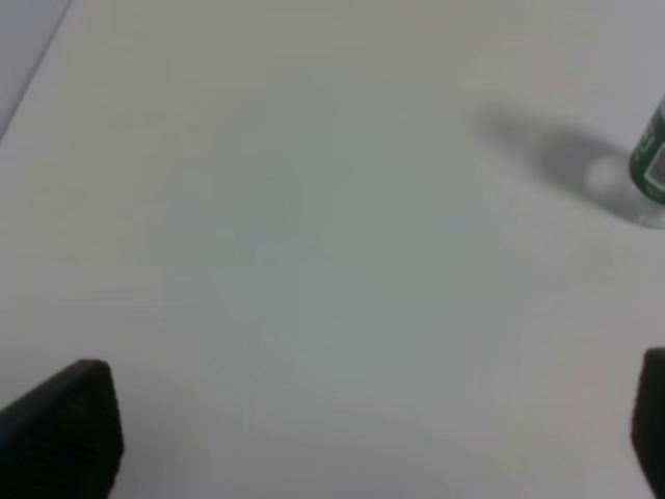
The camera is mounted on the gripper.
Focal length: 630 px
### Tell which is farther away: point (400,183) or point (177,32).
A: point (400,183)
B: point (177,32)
B

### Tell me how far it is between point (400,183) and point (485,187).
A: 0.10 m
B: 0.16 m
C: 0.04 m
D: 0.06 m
D

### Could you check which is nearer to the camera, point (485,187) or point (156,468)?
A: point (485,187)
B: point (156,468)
B

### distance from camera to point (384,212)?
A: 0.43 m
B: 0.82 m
A

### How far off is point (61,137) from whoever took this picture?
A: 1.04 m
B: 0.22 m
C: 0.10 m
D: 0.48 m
D

